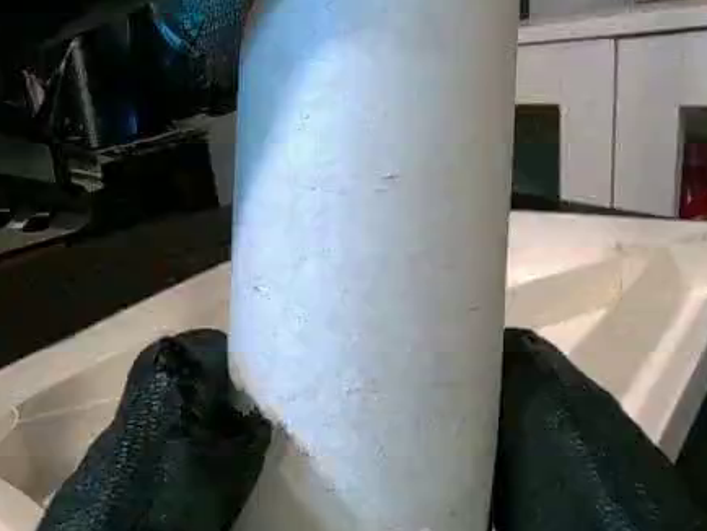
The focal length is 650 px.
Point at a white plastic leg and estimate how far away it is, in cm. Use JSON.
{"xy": [375, 282], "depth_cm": 8.5}
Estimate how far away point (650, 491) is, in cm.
7.2
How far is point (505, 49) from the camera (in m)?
0.091
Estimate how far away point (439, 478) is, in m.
0.087
